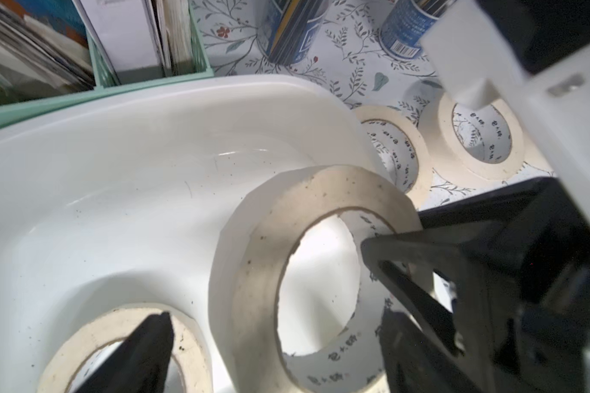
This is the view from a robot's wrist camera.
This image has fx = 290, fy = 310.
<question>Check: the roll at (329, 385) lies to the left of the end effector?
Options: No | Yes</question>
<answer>No</answer>
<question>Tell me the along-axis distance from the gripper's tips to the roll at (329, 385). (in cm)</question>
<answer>1.5 cm</answer>
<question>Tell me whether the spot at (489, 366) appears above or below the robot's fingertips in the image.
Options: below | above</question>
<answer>below</answer>
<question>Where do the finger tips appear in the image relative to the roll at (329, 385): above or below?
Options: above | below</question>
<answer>above</answer>
